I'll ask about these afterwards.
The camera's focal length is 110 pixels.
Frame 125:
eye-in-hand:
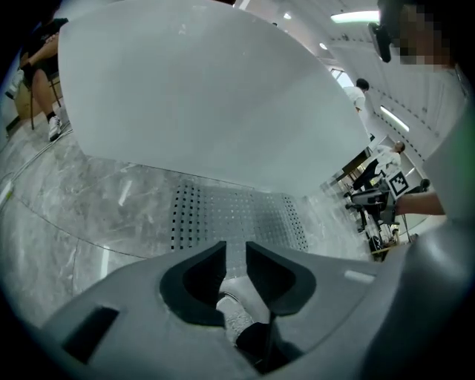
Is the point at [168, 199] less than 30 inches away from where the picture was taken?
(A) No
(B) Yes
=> B
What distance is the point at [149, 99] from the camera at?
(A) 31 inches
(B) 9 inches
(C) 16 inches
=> B
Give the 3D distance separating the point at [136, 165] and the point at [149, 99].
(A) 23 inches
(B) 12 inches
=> B
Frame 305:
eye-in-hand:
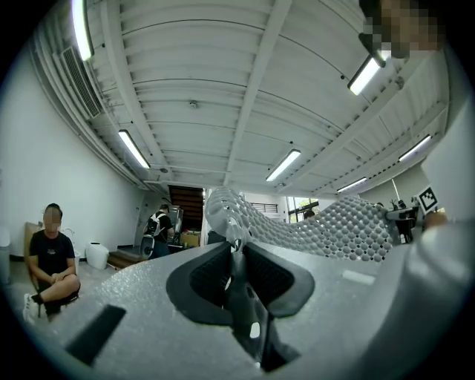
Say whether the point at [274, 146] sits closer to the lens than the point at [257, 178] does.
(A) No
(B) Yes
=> B
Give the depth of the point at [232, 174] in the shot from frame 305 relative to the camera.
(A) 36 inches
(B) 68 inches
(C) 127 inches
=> C
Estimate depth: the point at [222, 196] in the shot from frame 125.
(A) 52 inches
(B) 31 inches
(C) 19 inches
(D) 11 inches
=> C
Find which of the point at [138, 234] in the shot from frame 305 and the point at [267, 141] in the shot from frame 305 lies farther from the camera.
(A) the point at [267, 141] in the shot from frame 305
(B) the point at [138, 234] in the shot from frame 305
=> B
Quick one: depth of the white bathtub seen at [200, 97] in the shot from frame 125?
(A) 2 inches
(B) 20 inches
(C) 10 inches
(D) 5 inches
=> C
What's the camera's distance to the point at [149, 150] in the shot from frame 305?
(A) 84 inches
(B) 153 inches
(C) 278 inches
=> A
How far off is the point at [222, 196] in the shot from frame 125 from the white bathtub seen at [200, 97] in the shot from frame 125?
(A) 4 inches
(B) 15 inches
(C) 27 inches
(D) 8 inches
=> B
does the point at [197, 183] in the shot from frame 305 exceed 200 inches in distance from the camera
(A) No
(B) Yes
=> A
